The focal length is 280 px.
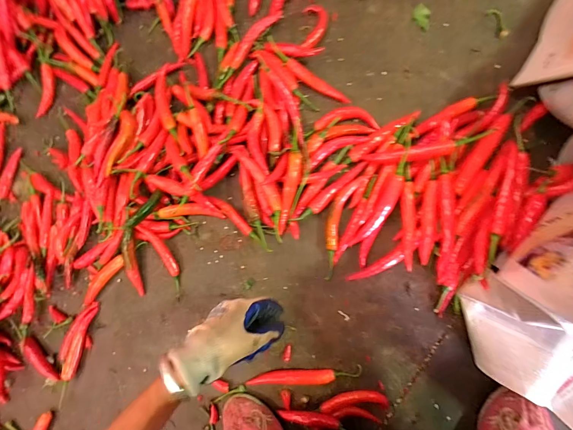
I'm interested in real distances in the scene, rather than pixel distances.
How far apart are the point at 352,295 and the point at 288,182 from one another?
0.712ft

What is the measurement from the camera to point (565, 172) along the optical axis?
394 millimetres

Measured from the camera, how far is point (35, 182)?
0.564m

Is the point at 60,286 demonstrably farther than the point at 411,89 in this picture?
Yes

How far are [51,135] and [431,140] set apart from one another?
73.6 cm

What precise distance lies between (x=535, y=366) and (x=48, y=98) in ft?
3.150

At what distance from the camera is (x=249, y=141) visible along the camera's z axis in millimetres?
489

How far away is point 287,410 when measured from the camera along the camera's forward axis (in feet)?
1.557

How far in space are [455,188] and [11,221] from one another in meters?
0.816

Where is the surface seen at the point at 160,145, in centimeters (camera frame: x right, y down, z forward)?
(-22.8, -12.7, 51.7)

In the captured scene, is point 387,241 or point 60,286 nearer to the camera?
point 387,241

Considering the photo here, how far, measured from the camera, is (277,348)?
0.489m

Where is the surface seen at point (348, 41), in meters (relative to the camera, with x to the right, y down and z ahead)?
(0.112, -0.315, 0.516)

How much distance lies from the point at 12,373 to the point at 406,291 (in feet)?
2.454

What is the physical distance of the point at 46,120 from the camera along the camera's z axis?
1.941 ft

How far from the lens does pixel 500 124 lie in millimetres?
431

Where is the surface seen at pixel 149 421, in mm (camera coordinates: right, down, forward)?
(-131, 198, 272)

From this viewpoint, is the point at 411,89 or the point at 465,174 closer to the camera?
the point at 465,174

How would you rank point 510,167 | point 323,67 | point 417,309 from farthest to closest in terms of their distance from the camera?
point 323,67, point 417,309, point 510,167

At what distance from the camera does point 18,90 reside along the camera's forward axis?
59.1 cm

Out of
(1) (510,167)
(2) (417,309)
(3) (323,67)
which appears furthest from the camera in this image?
(3) (323,67)

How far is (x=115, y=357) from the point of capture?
53.4 centimetres

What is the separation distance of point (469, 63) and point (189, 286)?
0.621 metres
